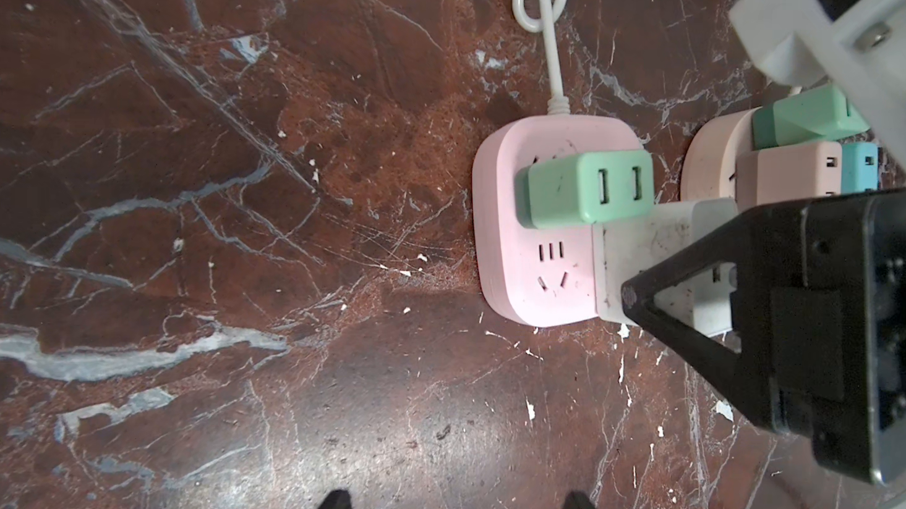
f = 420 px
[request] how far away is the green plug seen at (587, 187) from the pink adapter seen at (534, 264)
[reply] I'd say 52 mm.
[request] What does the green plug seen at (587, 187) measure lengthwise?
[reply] About 51 mm.
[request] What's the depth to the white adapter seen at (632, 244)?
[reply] Estimated at 199 mm.
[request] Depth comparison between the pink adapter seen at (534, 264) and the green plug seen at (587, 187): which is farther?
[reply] The pink adapter is further.
